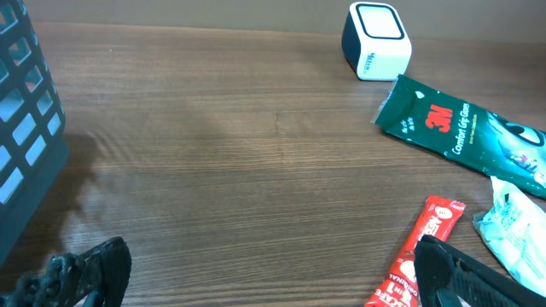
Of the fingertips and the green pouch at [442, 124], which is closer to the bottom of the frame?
the fingertips

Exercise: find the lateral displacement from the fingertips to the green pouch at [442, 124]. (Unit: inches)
right: 9 in

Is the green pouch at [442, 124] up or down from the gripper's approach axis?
down

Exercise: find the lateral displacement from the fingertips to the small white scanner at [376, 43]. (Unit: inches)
right: 6 in

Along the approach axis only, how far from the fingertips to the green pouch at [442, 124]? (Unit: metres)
0.27 m

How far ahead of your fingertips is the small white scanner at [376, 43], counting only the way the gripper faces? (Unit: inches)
15 in

